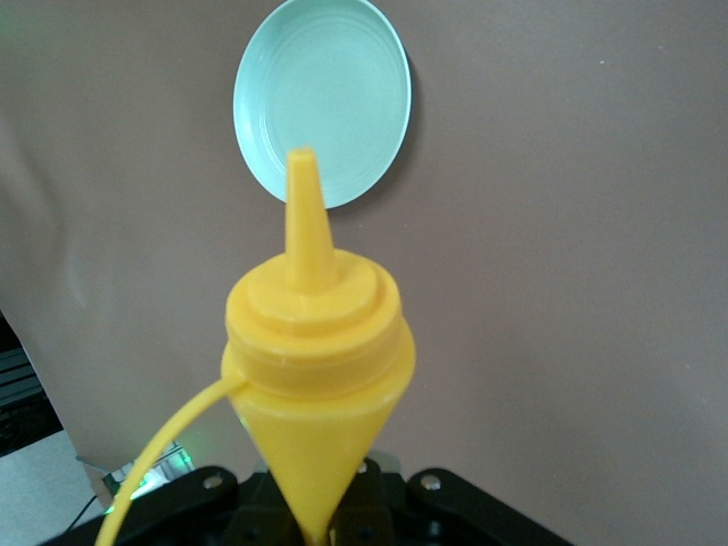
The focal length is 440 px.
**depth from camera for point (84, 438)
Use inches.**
That's 29.0 in.

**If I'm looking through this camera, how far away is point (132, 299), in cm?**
I'd say 62.4 cm.

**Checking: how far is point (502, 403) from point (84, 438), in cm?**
They're about 70.3 cm apart.

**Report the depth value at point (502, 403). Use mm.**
Its depth is about 410 mm.

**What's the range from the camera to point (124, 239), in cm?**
Roughly 61.1 cm from the viewpoint.

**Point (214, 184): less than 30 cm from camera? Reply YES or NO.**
NO

